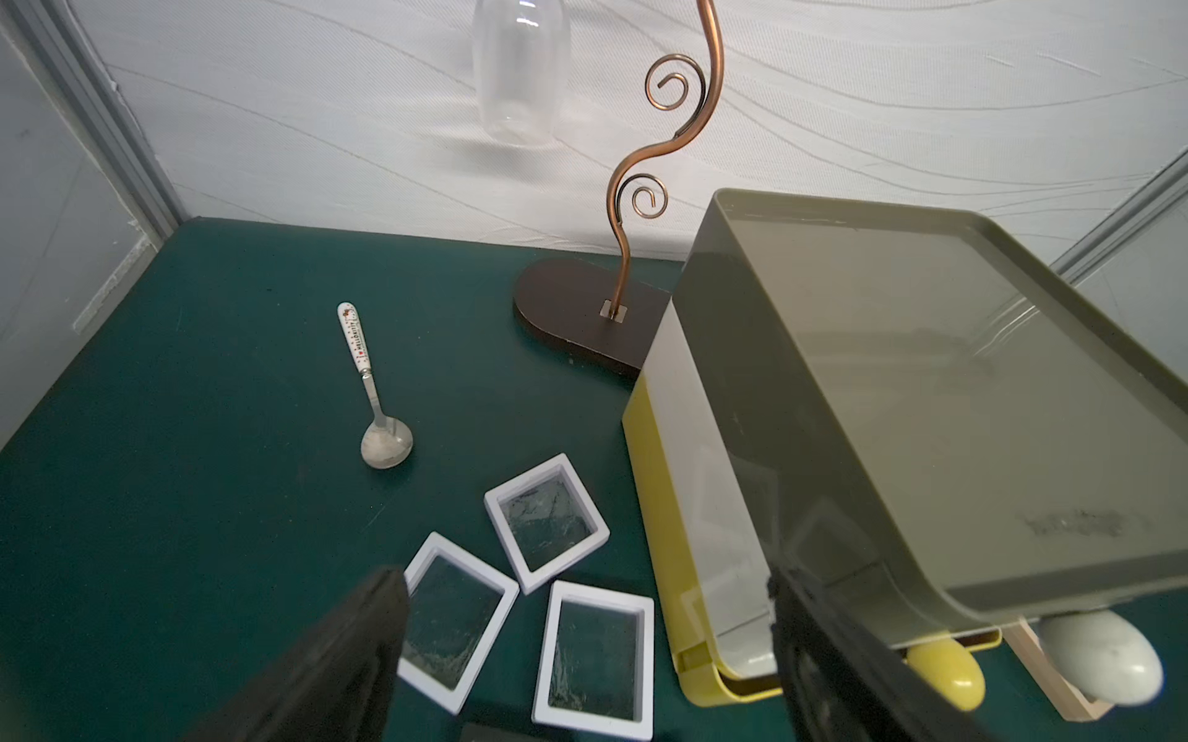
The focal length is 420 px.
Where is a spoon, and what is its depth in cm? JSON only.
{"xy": [385, 446], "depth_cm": 31.3}
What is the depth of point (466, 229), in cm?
49.9
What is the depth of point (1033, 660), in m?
0.307
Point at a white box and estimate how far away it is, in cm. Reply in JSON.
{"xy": [554, 470], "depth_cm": 32.5}
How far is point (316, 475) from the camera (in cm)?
30.6
